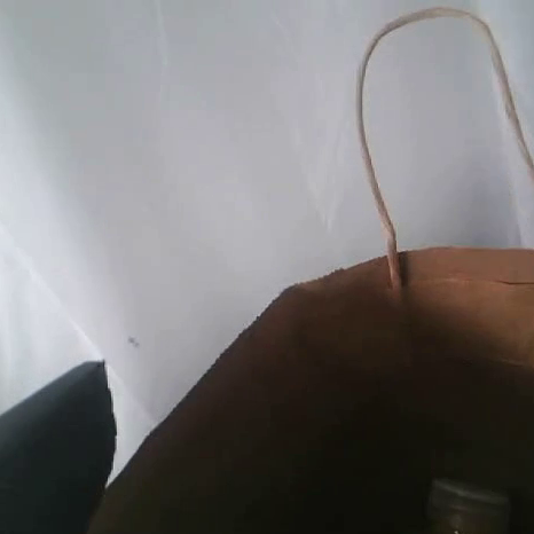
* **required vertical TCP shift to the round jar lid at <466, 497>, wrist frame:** Down by 136 millimeters.
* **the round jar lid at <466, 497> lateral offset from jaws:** Right by 68 millimeters.
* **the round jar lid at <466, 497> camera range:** 275 millimeters.
